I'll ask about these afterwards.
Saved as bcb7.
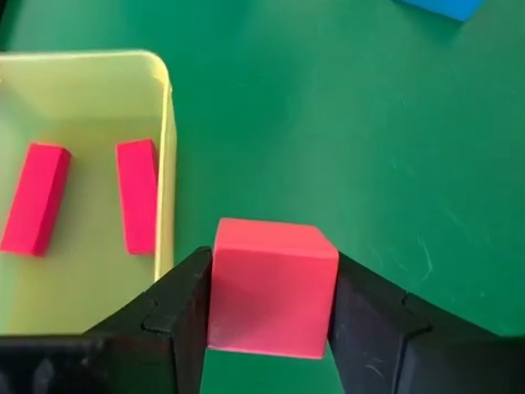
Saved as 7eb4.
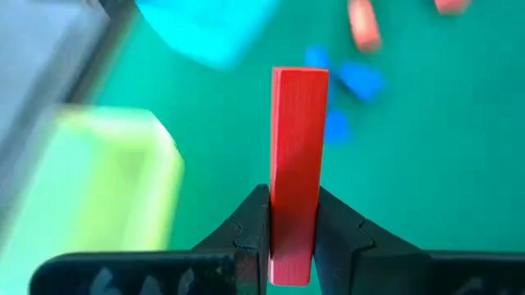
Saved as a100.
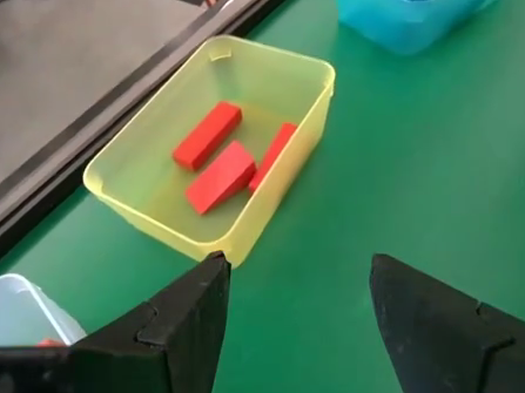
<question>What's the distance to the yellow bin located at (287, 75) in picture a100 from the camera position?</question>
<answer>approx. 33.4 cm</answer>
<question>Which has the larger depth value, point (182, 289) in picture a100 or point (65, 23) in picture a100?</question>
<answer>point (65, 23) in picture a100</answer>
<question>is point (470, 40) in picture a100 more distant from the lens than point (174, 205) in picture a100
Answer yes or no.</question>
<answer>yes</answer>
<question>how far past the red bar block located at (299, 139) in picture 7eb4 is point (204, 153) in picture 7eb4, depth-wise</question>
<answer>approx. 23.9 cm</answer>
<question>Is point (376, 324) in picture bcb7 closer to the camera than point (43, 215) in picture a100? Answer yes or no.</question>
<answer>yes</answer>
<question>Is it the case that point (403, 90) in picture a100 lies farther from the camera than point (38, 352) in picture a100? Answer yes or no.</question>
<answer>yes</answer>
